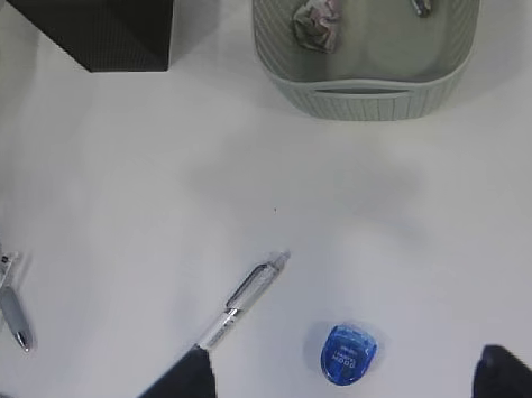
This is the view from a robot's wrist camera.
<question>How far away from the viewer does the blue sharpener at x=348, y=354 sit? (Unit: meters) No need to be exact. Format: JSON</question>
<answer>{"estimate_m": 0.40}</answer>
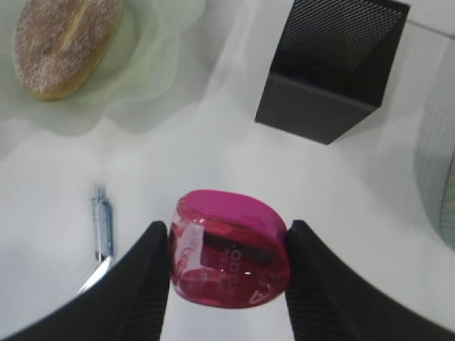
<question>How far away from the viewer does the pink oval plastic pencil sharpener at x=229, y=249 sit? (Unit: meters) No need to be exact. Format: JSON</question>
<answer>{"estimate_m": 0.11}</answer>
